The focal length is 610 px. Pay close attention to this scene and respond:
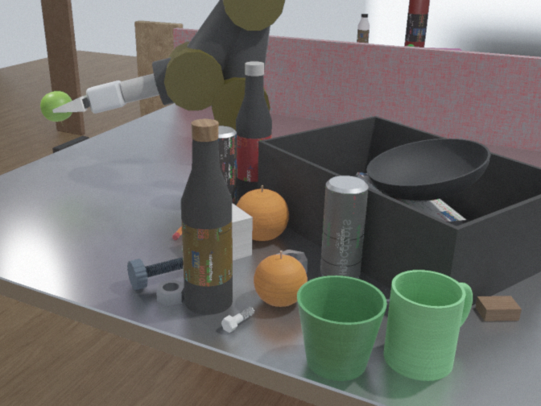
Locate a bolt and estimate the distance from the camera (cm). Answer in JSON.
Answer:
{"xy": [233, 321], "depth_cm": 70.2}

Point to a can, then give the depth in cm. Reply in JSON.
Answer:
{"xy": [344, 226], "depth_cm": 77.4}

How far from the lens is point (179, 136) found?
54.02 inches

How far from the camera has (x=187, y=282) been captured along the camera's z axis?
2.397ft

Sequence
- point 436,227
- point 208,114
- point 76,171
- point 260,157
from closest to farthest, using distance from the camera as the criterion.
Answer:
point 436,227 < point 260,157 < point 76,171 < point 208,114

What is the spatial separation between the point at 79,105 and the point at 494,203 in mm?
725

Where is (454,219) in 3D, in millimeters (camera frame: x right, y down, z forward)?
(274, 25, 928)

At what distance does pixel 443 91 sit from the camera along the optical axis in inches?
53.41

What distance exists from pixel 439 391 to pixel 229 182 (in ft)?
1.588

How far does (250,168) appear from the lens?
1.016 m

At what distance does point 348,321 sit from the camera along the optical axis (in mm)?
679

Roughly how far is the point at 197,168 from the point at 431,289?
28.8 cm

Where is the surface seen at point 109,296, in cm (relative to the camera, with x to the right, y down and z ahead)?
(-20.4, 11.8, 76.7)

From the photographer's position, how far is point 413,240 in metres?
0.751

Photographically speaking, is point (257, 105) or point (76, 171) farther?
point (76, 171)

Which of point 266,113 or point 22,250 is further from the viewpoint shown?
point 266,113

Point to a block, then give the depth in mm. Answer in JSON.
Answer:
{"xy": [498, 308], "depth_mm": 740}

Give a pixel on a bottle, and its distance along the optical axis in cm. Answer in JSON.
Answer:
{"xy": [207, 226], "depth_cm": 68.8}

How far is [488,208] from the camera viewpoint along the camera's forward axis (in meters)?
0.959

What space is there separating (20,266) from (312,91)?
87.1cm

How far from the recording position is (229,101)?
1.126 metres
